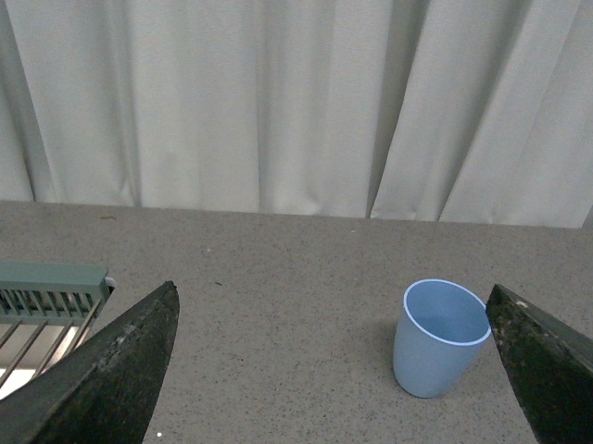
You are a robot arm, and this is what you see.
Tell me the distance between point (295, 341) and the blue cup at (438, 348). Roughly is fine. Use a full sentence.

The distance from point (295, 341) to the blue cup at (438, 348) is 17 centimeters.

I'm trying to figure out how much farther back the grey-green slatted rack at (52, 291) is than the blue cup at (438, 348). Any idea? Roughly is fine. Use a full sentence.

The depth offset of the grey-green slatted rack at (52, 291) relative to the blue cup at (438, 348) is 15 centimeters.

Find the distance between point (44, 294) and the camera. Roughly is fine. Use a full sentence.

Point (44, 294) lies at roughly 48 centimeters from the camera.

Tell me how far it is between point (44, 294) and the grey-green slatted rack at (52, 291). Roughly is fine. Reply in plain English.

Straight-line distance, point (44, 294) to the grey-green slatted rack at (52, 291): 2 centimeters.

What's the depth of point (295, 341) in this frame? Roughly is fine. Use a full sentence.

Point (295, 341) lies at roughly 43 centimeters from the camera.

